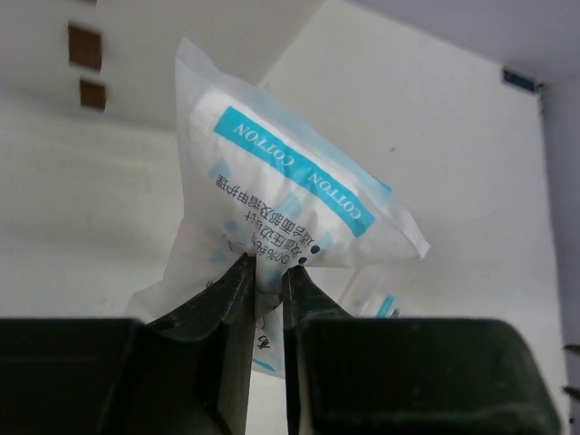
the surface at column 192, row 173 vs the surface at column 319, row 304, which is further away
surface at column 192, row 173
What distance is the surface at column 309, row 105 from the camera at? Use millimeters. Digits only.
496
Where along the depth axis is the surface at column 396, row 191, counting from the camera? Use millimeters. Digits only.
543
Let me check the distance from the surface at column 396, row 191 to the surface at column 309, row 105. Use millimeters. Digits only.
185
